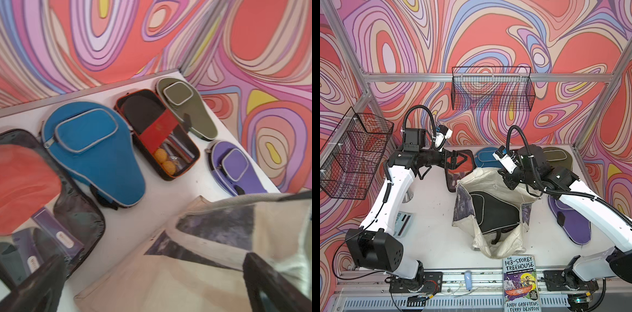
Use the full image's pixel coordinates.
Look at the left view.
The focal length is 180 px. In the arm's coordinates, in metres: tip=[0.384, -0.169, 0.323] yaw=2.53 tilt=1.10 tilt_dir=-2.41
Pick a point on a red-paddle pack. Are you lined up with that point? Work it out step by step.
Red-paddle pack: at (8, 199)
Spot straight below the gripper: (82, 284)
Offset right in the image: about -0.153 m
Offset up in the image: about 0.117 m
Image right, in the arm's axes = (cos(yaw), sin(yaw)) = (cos(2.53), sin(2.53)) = (-0.819, 0.574)
Image up, in the arm's axes = (-sin(yaw), cos(yaw)) = (-0.574, -0.819)
Move = offset right * image right + offset up * image up = -0.153 * (-0.819, 0.574) + 0.117 * (-0.574, -0.819) = (0.058, -0.184) m
Goal = tip + move = (0.384, -0.169) + (0.058, -0.184) = (0.442, -0.353) m
Length of the move = sqrt(0.058^2 + (-0.184)^2) = 0.193 m
Lined up (within 0.02 m)? 0.193 >= 0.02, so no
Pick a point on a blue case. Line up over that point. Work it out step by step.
Blue case: at (93, 151)
Spot straight below the gripper: (82, 284)
Offset right in the image: about -0.028 m, after correcting for the viewing angle (in raw pixels, the point is right of the landing spot)
Offset up in the image: about 0.248 m
Image right, in the arm's axes = (cos(yaw), sin(yaw)) = (cos(2.53), sin(2.53)) = (-0.819, 0.574)
Image up, in the arm's axes = (-sin(yaw), cos(yaw)) = (-0.574, -0.819)
Move = offset right * image right + offset up * image up = -0.028 * (-0.819, 0.574) + 0.248 * (-0.574, -0.819) = (-0.119, -0.219) m
Goal = tip + move = (0.384, -0.169) + (-0.119, -0.219) = (0.265, -0.388) m
Length of the move = sqrt((-0.119)^2 + (-0.219)^2) = 0.249 m
Lined up before moving (within 0.02 m)? 0.249 >= 0.02, so no
